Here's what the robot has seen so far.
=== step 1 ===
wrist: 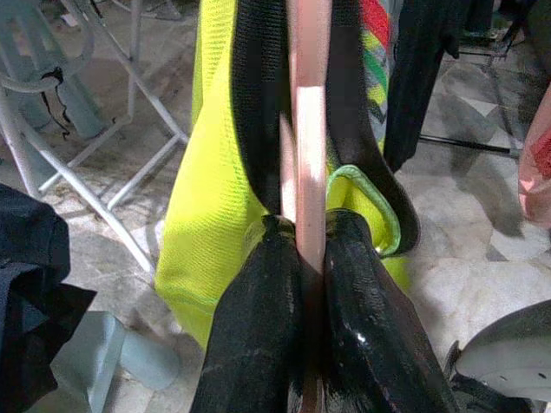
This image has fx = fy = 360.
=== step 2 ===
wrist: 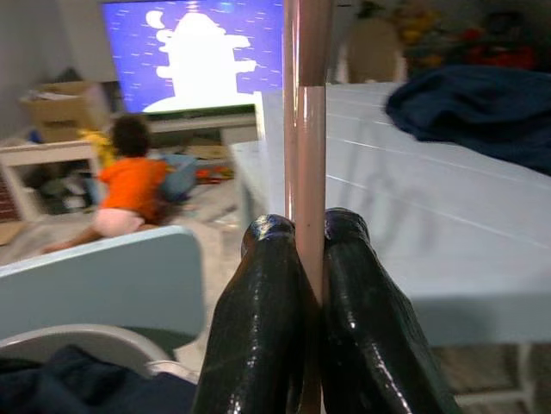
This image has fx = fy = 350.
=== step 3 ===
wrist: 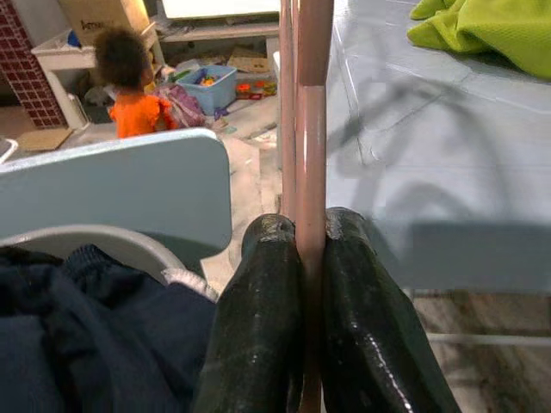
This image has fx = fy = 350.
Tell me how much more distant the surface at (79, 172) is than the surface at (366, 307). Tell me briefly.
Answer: Around 0.338 meters, I think.
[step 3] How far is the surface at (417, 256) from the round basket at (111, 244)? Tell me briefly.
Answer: About 0.328 meters.
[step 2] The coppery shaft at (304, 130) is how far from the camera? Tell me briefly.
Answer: 0.077 meters or so.
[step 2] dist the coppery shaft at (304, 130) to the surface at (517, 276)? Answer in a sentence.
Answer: My estimate is 0.196 meters.
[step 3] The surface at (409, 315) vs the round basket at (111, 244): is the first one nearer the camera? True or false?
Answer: true
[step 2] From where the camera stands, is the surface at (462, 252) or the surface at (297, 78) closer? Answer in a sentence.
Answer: The surface at (297, 78) is closer to the camera.
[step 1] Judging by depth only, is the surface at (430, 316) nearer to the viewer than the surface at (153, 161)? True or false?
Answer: true
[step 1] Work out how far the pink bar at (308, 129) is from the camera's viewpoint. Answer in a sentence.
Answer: The pink bar at (308, 129) sits about 0.074 meters away.
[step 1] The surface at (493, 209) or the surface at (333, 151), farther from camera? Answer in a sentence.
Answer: The surface at (493, 209) is further away.
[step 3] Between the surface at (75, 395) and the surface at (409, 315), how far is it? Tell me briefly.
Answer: About 0.226 meters.
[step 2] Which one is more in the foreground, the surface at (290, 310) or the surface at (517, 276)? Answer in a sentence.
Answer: The surface at (290, 310) is the nearer one.
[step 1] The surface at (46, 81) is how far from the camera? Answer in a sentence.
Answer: The depth is 0.785 meters.
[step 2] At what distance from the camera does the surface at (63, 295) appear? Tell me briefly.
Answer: Estimated at 0.434 meters.
